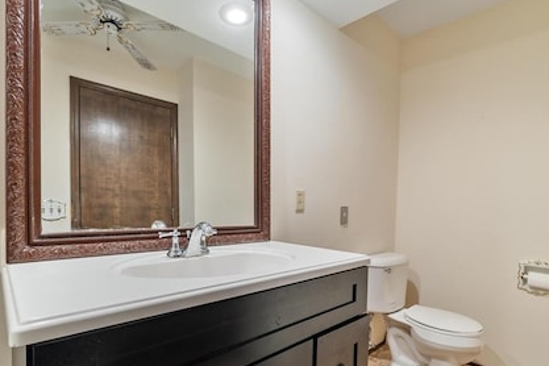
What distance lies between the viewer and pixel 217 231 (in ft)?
3.90

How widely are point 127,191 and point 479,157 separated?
78.4 inches

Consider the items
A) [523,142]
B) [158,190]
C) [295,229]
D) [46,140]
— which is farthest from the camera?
[523,142]

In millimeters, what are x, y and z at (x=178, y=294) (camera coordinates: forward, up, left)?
(549, -211, 176)

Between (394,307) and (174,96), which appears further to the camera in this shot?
(394,307)

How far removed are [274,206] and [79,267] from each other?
80cm

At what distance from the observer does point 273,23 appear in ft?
4.68

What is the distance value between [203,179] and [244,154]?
0.22 metres

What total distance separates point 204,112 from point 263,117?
0.84 feet

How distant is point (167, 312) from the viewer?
0.53m

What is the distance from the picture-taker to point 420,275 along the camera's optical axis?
2.07 m

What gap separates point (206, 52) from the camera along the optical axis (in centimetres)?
126

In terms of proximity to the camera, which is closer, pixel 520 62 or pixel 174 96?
pixel 174 96

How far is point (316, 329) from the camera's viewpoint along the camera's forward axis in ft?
2.63

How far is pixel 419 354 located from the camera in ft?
5.60

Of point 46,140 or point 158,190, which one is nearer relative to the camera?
point 46,140

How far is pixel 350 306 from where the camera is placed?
3.03ft

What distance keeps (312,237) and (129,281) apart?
1.05m

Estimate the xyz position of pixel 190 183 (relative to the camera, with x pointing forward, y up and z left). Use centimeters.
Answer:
(117, -1, 31)

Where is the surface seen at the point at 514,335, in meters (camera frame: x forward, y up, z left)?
(1.64, -0.91, -1.43)

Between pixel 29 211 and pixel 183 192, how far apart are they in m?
0.45

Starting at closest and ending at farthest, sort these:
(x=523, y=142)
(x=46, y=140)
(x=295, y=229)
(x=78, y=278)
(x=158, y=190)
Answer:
(x=78, y=278) → (x=46, y=140) → (x=158, y=190) → (x=295, y=229) → (x=523, y=142)

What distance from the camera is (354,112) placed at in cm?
186
